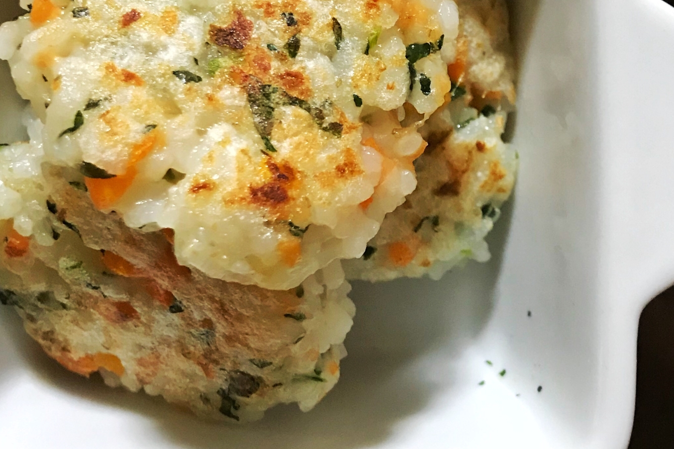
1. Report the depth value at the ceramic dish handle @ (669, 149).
approximately 18.3 centimetres
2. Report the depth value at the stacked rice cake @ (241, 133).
approximately 17.6 centimetres
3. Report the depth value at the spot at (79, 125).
approximately 17.5 centimetres
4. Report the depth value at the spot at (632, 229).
approximately 18.4 centimetres
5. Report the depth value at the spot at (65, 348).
approximately 19.8 centimetres
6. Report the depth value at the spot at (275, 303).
approximately 18.3 centimetres
